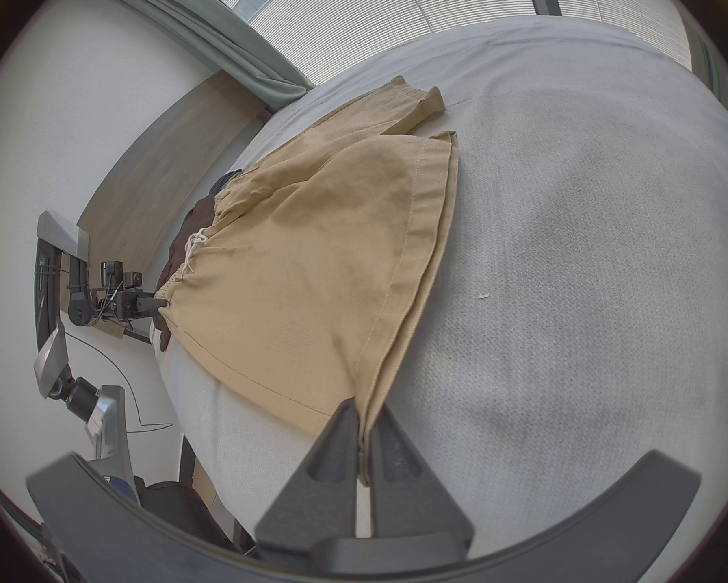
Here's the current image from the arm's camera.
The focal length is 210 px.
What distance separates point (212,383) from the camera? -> 19.3cm
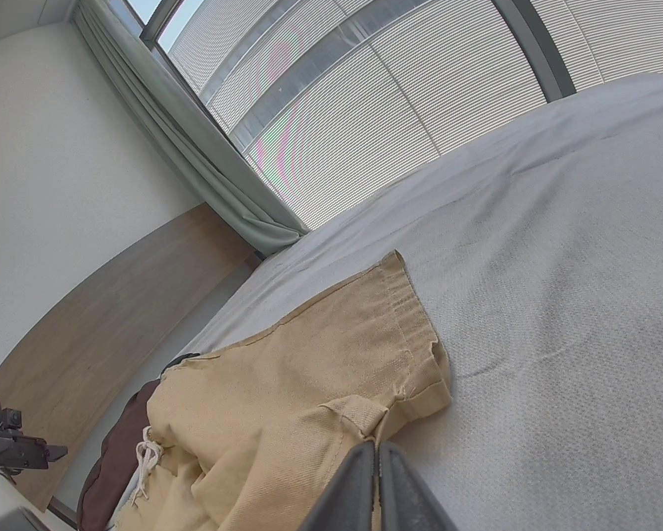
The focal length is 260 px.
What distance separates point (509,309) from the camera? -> 12.8cm
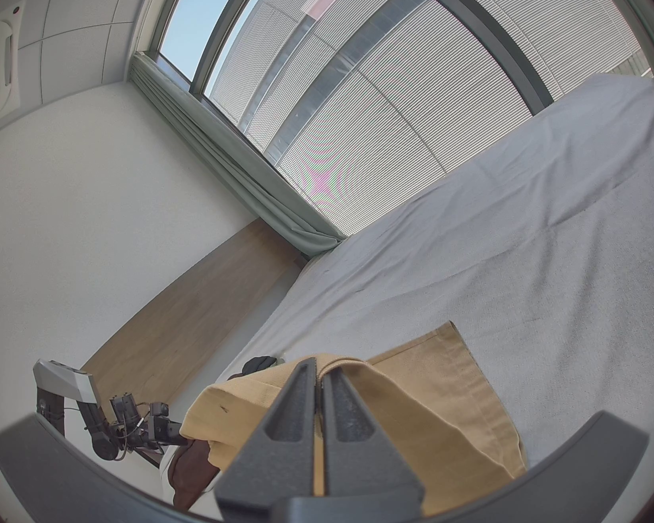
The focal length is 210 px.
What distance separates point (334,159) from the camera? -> 110.8cm
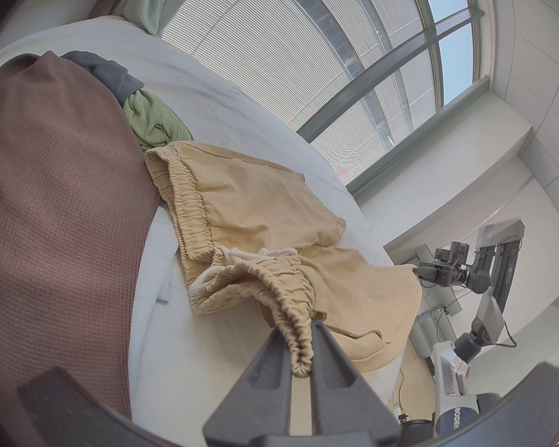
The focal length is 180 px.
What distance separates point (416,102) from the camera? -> 136.9cm
